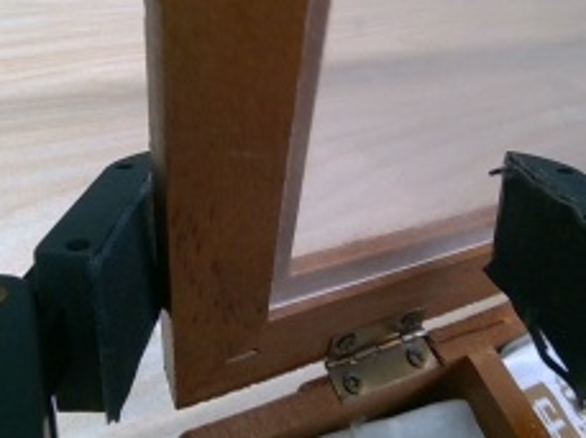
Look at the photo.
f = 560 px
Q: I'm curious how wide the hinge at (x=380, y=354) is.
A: The width across the hinge at (x=380, y=354) works out to 1.2 cm.
